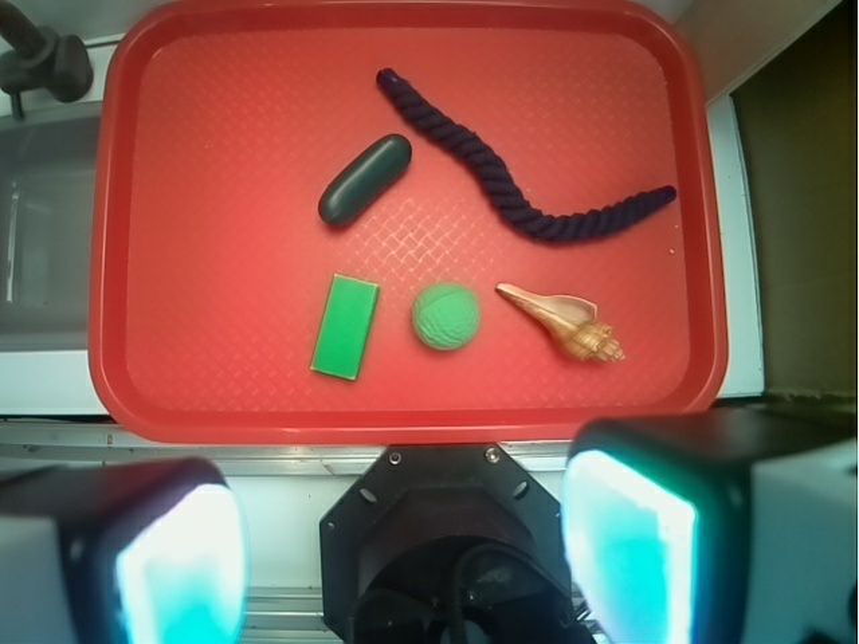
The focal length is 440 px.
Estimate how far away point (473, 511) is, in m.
0.238
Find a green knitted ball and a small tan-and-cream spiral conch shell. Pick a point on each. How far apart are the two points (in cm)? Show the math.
Green knitted ball: pixel (444, 317), depth: about 25.4 cm
Small tan-and-cream spiral conch shell: pixel (564, 324), depth: about 27.1 cm
Gap across the image: about 7.5 cm
Depth gap = 27.1 - 25.4 = 1.7 cm
Total distance = sqrt(gap across the image^2 + depth gap^2) = sqrt(7.5^2 + 1.7^2) = 7.7 cm
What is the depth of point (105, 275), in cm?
28.0
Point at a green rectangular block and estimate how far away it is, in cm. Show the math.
Position in the image: (345, 326)
Edge pixels: (333, 376), (357, 280)
Apparent span = sqrt((357 - 333)^2 + (376 - 280)^2) = 99 px
True span: about 6.2 cm
Depth = focal length * true span / apparent span = 440 * 6.2 / 99 = 27.6 cm
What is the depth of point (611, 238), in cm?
29.4
